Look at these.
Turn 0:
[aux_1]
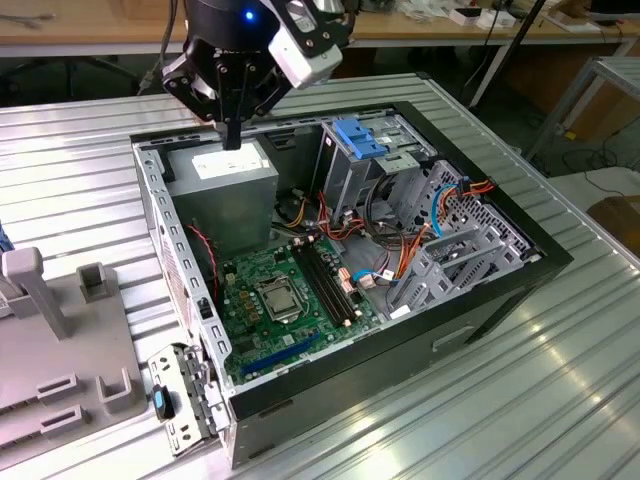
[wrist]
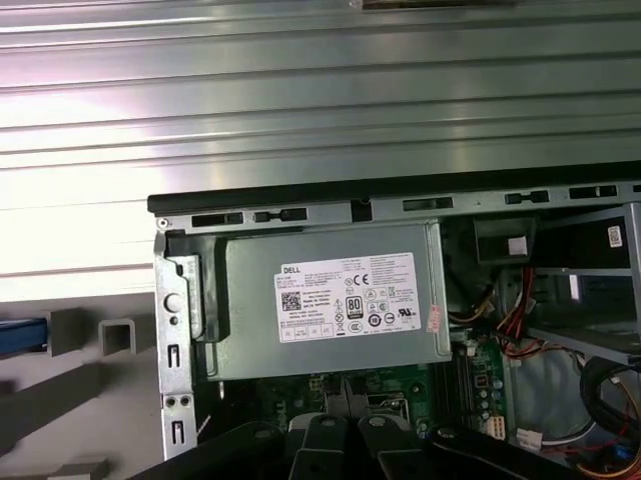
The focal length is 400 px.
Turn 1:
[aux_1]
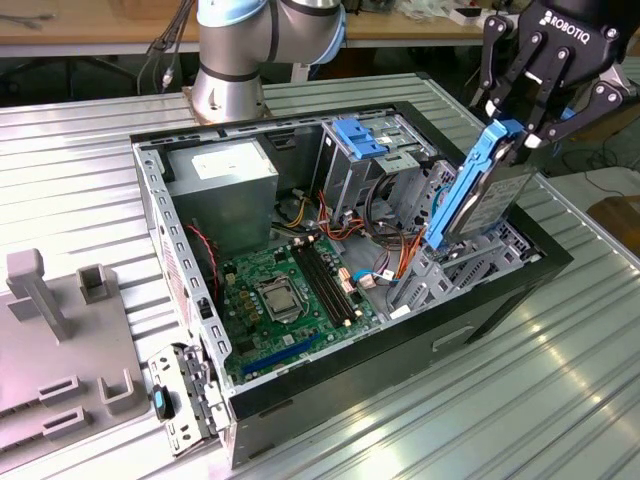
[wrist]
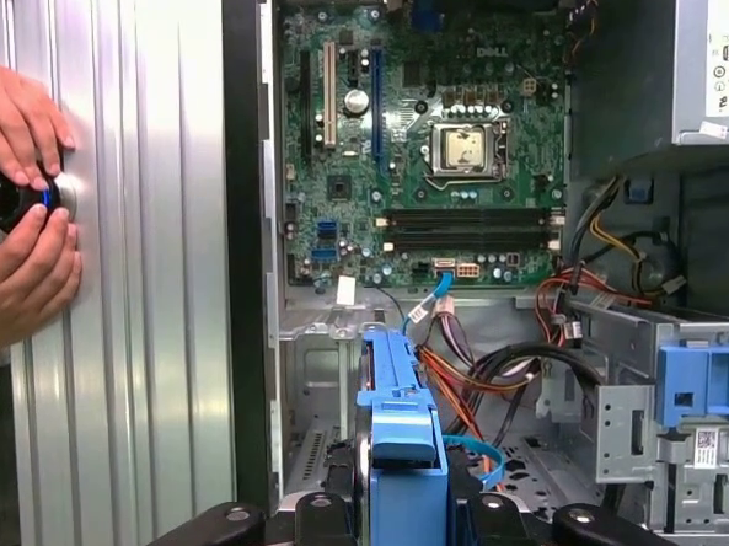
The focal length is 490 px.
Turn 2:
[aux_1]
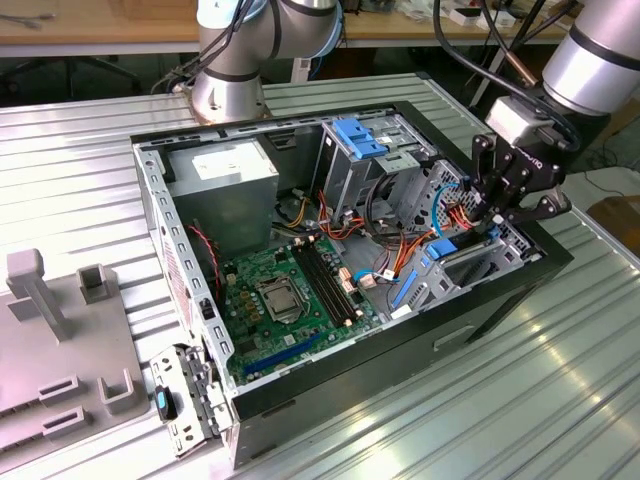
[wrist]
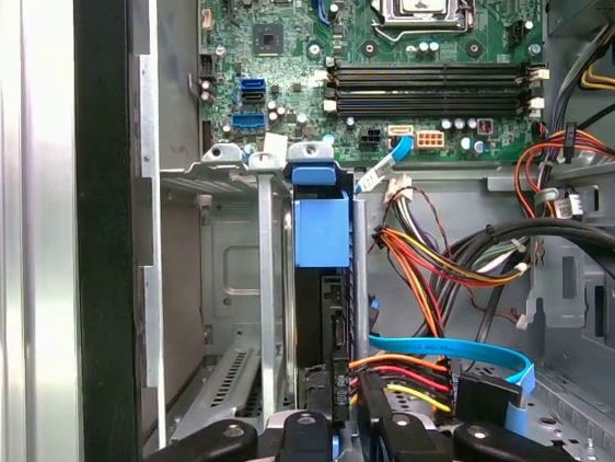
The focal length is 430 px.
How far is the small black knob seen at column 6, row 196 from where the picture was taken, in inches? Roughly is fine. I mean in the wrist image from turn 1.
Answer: 16
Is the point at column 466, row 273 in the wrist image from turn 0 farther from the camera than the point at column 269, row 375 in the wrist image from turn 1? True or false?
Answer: True
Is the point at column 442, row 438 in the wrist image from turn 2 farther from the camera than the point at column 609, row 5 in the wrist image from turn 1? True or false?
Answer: False
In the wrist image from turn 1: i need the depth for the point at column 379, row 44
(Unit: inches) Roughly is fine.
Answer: 17
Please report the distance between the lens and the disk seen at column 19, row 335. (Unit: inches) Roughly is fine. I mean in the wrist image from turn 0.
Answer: 12
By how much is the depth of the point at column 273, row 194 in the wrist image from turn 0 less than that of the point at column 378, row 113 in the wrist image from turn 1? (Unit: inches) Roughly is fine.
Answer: 8
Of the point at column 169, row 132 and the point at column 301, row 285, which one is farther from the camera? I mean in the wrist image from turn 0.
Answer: point at column 169, row 132
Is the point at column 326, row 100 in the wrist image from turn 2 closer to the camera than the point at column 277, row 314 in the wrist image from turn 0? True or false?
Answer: False
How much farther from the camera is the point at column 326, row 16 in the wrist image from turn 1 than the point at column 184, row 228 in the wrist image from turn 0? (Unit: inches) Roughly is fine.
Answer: 8
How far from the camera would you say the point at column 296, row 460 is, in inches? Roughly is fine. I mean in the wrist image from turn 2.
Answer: 4
